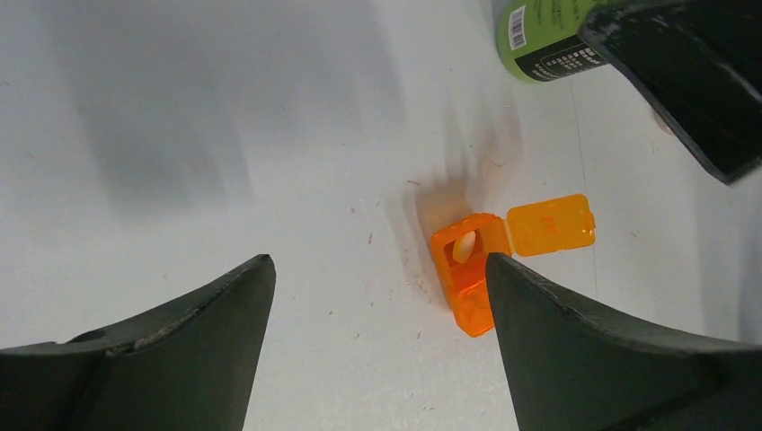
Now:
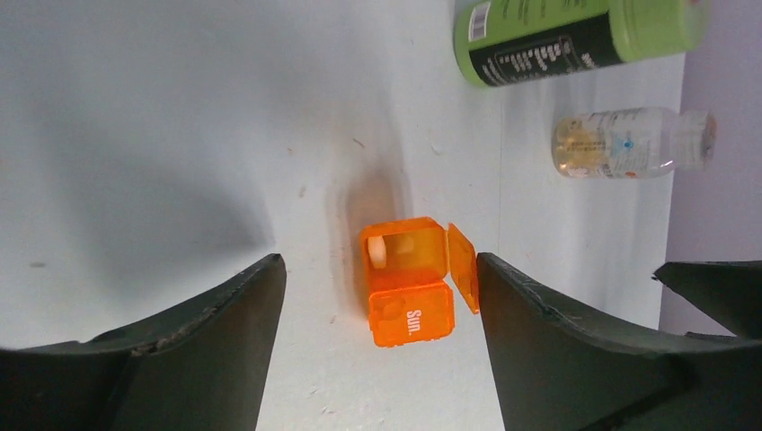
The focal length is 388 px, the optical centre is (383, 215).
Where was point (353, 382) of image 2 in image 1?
[448, 382]
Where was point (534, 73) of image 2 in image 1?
[588, 67]
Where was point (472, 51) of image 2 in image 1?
[517, 59]
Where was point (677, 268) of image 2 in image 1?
out of view
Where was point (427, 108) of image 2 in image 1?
[480, 127]
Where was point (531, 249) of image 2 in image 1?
[638, 228]
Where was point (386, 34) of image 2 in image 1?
[424, 75]
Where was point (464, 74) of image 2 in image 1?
[517, 77]
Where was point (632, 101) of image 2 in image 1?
out of view
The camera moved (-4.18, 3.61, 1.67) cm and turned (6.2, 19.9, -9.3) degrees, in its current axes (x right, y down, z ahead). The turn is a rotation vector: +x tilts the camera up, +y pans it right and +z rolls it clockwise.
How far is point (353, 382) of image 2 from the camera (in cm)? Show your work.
In image 1: (448, 382)
Lens distortion: small
Without the rotation = (448, 382) rotated by (-6.2, -19.9, 9.3) degrees = (278, 435)
Shift in x = 278 - 353 = -75 px
Pixels from centre = 278 - 383 = -105 px
Depth = (focal length · move right - pixels from centre · move ahead) / shift = (388 · (-4.18) - (-105) · 1.67) / (-75) = (-1621.84 - (-175.35)) / (-75) = -1446.49 / (-75) = 19.3 cm
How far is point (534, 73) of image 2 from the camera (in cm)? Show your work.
In image 1: (588, 67)
Lens distortion: small
Without the rotation = (588, 67) rotated by (-6.2, -19.9, 9.3) degrees = (449, 147)
Shift in x = 449 - 534 = -85 px
Pixels from centre = 449 - 383 = 66 px
Depth = (focal length · move right - pixels from centre · move ahead) / shift = (388 · (-4.18) - 66 · 1.67) / (-85) = (-1621.84 - 110.22) / (-85) = -1732.06 / (-85) = 20.4 cm
